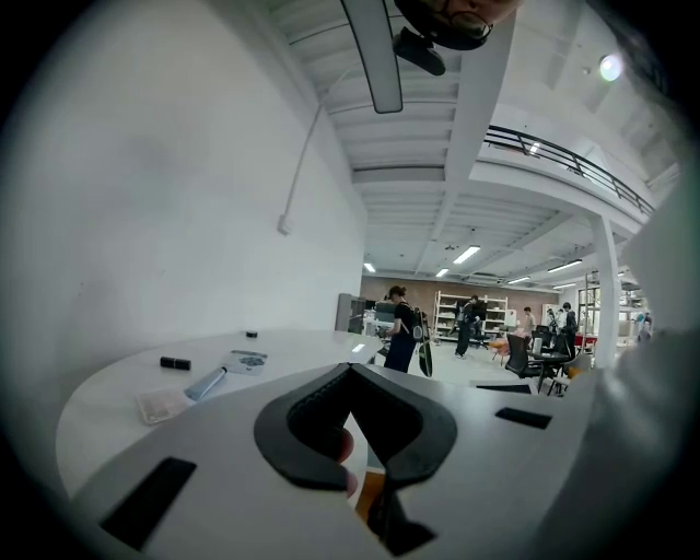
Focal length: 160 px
The surface at x=354, y=149 — depth? A rough figure will do. Reply in plain English.
Estimated at 155 centimeters.
Could you estimate how far the surface at x=406, y=142 is from the camera? A rough figure will do. Reply in plain English.
Looks like 135 centimeters.
What depth does the camera see the surface at x=229, y=294 at? A rough figure will do. Reply in plain English.
Somewhere near 59 centimeters.
Find the distance between the surface at x=321, y=206 and the camera. A rough figure will do. Reply in plain English.
125 centimeters.
please estimate depth for the surface at x=378, y=232
A rough figure will do. Reply in plain English.
It's about 368 centimeters away.
I need to know if the surface at x=236, y=244 is closer than 33 centimeters to the camera.
nope
Tell me the distance from the camera to the surface at x=469, y=252. A rough figure will do. Reply in plain English.
It's about 295 centimeters away.
